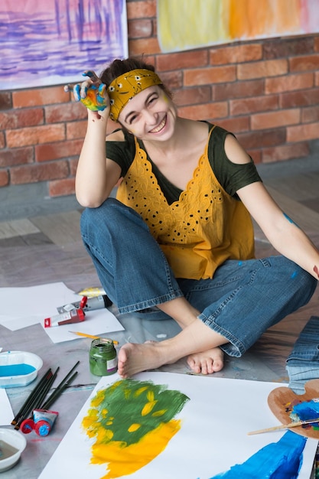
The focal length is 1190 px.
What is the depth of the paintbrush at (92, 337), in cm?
272.9
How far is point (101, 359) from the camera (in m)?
2.554
